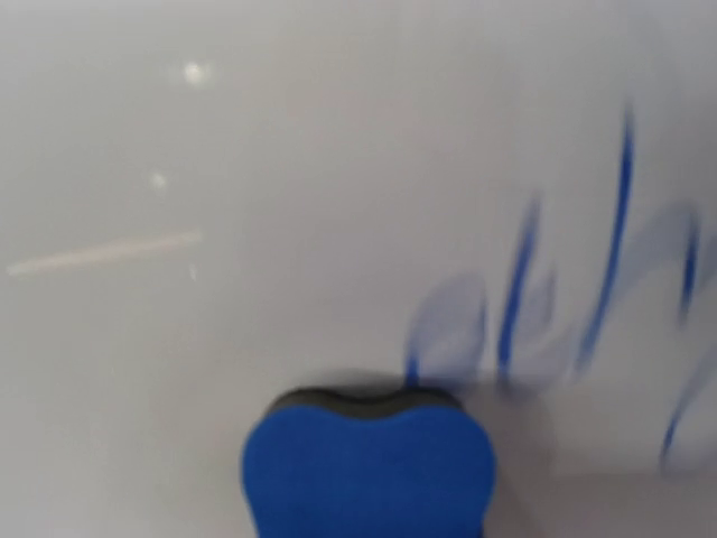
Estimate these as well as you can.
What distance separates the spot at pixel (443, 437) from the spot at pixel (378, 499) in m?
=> 0.013 metres.
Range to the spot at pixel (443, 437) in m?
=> 0.083 metres.
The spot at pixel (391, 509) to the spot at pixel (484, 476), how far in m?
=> 0.015 metres.
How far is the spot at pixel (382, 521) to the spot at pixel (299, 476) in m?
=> 0.014 metres.
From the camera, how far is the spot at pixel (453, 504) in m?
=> 0.083 metres.
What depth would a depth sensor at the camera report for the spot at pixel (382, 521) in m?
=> 0.082 metres.
